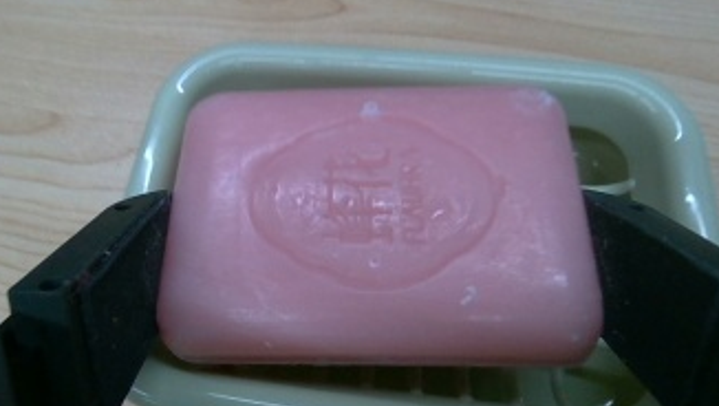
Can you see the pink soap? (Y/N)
Y.
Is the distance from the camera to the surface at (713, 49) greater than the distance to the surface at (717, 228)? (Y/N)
Y.
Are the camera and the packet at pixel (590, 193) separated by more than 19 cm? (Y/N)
Packet not visible.
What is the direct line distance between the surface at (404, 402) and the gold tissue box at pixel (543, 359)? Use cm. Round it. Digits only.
Not in view.
